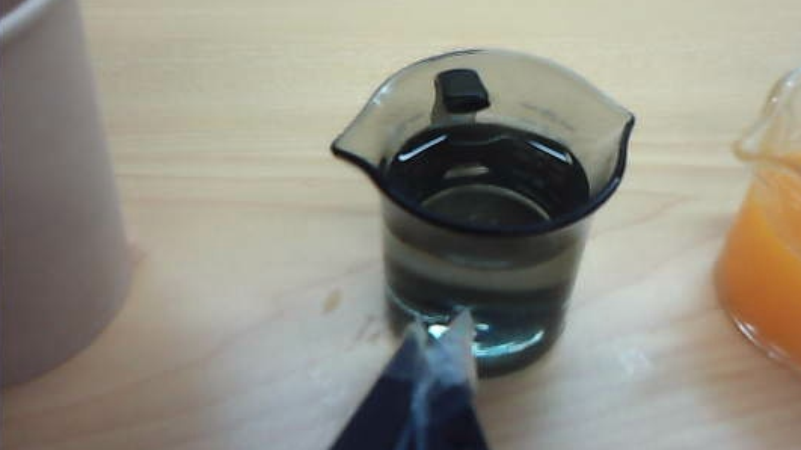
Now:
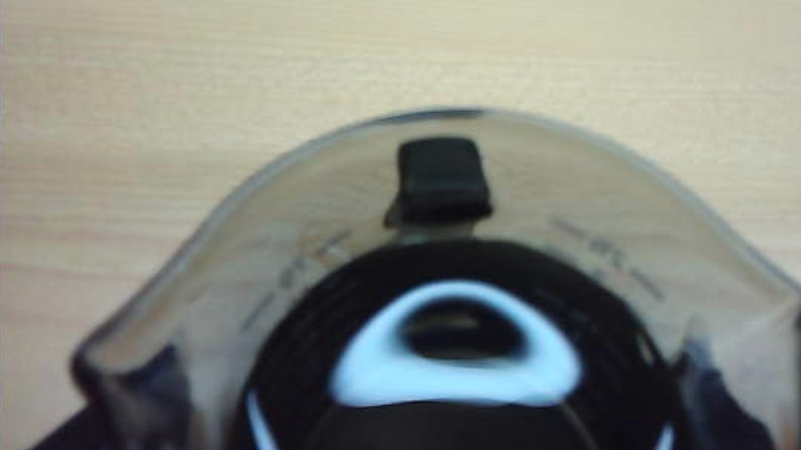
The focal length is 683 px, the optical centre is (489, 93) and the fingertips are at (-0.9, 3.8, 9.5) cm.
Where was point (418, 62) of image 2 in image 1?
[427, 47]
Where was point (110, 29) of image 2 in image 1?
[216, 38]
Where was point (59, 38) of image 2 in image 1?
[184, 45]
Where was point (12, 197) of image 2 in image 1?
[185, 141]
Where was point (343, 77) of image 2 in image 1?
[378, 60]
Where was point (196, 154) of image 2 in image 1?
[295, 111]
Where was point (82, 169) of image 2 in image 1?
[225, 124]
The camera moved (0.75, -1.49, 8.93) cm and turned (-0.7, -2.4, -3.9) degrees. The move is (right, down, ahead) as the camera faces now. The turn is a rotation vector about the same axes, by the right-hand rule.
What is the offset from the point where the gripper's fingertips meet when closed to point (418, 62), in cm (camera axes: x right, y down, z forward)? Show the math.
In image 1: (427, 47)
Lens distortion: small
Without the rotation = (427, 47) rotated by (0.7, 2.4, 3.9) degrees = (459, 36)
Disparity in x = 459 - 418 = 41 px
Pixels from centre = 459 - 489 = -30 px
Depth = (focal length · move right - pixels from centre · move ahead) / disparity = (683 · 0.75 - (-30) · 8.93) / 41 = (512.25 - (-267.9)) / 41 = 780.15 / 41 = 19.0 cm
Right of the camera = (x - centre x) · depth / focal length = (418 - 489) · 19.0 / 683 = -2.0 cm
Down from the camera = (y - centre y) · depth / focal length = (62 - 93) · 19.0 / 683 = -0.9 cm
From the fingertips = (right, down, depth) - fingertips = (-2.0, -0.9, 19.0) - (-0.9, 3.8, 9.5) = (-1.1, -4.7, 9.5) cm
Would closing now pinch that exact spot? no
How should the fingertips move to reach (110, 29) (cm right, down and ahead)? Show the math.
In image 1: (216, 38)
Lens distortion: small
Without the rotation = (216, 38) rotated by (0.7, 2.4, 3.9) degrees = (253, 13)
Disparity in x = 253 - 110 = 143 px
Pixels from centre = 253 - 489 = -236 px
Depth = (focal length · move right - pixels from centre · move ahead) / disparity = (683 · 0.75 - (-236) · 8.93) / 143 = (512.25 - (-2107.48)) / 143 = 2619.73 / 143 = 18.3 cm
Right of the camera = (x - centre x) · depth / focal length = (110 - 489) · 18.3 / 683 = -10.2 cm
Down from the camera = (y - centre y) · depth / focal length = (29 - 93) · 18.3 / 683 = -1.7 cm
From the fingertips = (right, down, depth) - fingertips = (-10.2, -1.7, 18.3) - (-0.9, 3.8, 9.5) = (-9.3, -5.5, 8.8) cm
Would closing now pinch that exact spot? no
